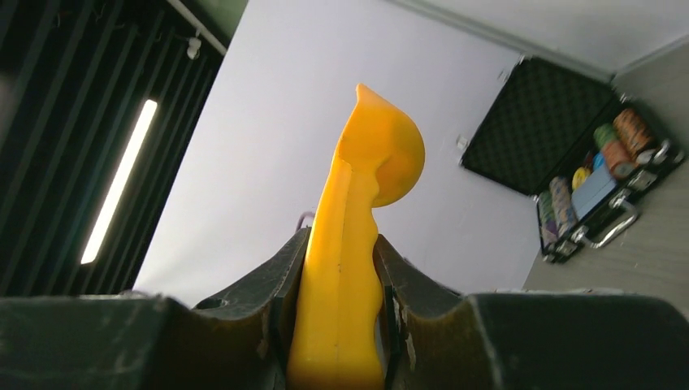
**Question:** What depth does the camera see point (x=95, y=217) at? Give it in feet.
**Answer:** 6.6 ft.

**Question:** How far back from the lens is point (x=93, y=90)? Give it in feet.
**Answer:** 5.9 ft.

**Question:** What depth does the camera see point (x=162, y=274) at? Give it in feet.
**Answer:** 3.0 ft.

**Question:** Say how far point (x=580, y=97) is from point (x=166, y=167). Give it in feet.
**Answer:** 8.0 ft.

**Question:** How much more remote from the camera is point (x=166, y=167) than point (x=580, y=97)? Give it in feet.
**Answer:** 5.6 ft.

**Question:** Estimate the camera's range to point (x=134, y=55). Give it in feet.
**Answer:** 6.5 ft.

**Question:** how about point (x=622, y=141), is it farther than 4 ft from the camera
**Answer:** No.

